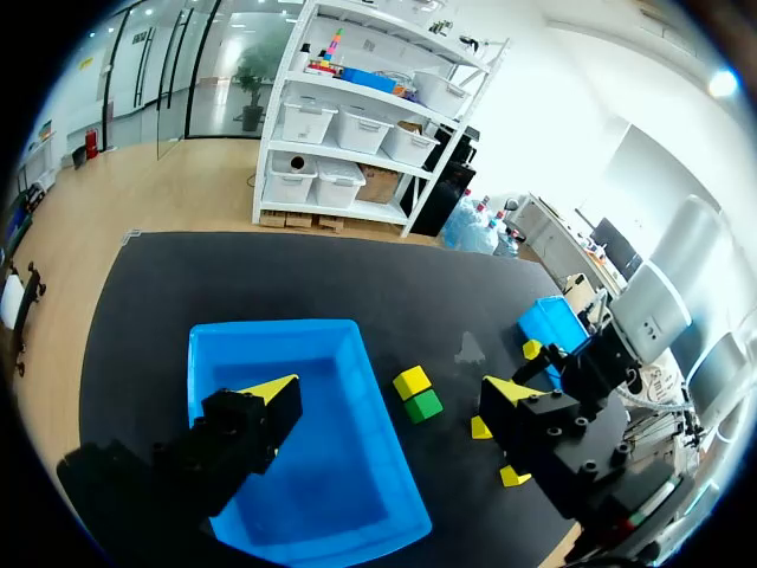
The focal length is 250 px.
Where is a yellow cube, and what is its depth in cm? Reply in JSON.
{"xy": [411, 381], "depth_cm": 28.0}
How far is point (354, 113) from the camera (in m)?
1.188
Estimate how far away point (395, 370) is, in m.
0.316
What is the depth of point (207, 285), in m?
0.274
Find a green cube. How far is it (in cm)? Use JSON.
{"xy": [424, 405], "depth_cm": 26.6}
